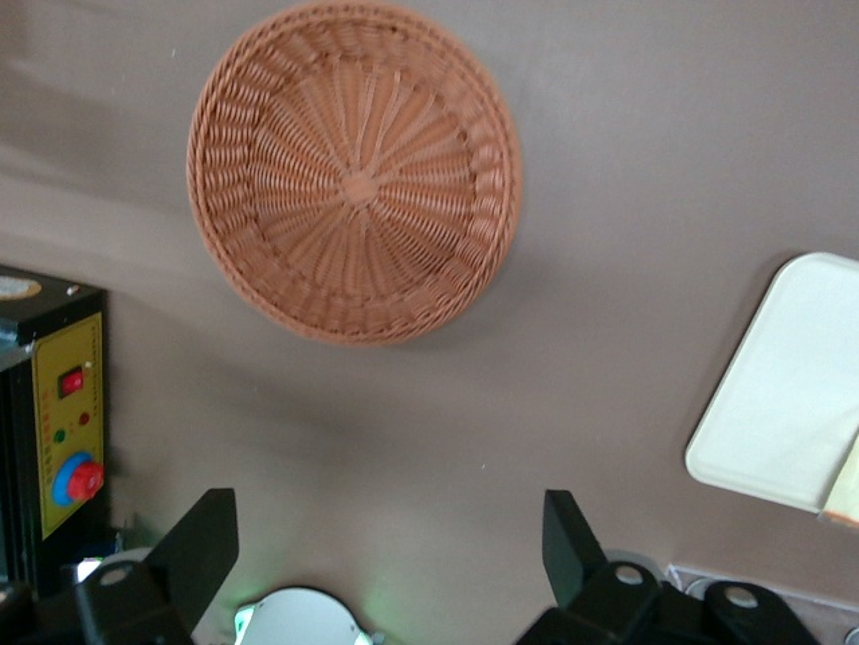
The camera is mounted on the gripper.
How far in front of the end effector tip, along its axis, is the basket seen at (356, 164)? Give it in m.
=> Approx. 0.352 meters
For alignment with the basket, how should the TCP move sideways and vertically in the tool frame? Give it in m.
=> Left by 0.058 meters / up by 0.150 meters
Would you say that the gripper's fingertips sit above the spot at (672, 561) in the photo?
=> Yes
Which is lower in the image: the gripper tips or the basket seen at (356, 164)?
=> The gripper tips
